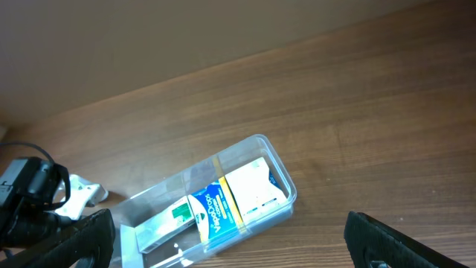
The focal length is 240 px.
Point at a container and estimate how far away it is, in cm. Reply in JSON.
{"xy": [147, 199], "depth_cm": 45.9}
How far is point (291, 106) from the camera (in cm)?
54.6
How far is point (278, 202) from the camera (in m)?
0.39
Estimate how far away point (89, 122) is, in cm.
75.9
